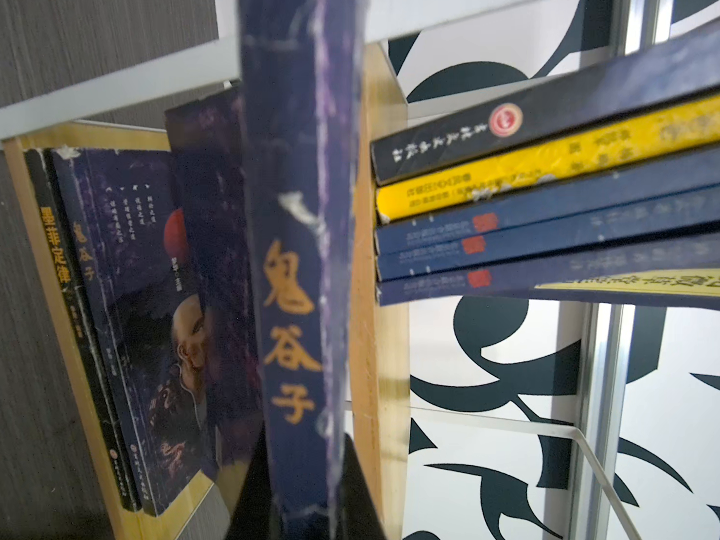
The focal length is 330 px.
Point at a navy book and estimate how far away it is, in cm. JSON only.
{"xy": [121, 197], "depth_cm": 17.9}
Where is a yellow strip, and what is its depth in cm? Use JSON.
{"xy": [701, 130], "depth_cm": 8.6}
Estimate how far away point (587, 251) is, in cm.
9.8
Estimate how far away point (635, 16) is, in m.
0.278
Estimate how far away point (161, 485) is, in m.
0.209
